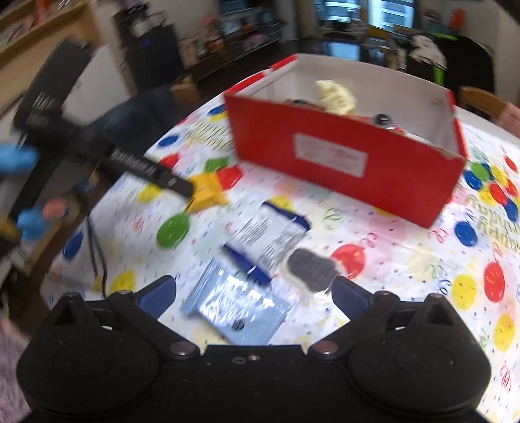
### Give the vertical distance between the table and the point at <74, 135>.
17.3 cm

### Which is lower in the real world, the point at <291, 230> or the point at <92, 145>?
the point at <291, 230>

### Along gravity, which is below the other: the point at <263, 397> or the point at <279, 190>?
the point at <279, 190>

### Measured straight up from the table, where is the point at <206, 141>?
0.0 cm

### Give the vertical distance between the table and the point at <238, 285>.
1.7 cm

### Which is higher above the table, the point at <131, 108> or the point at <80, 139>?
the point at <80, 139>

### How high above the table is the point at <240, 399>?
16.6 cm

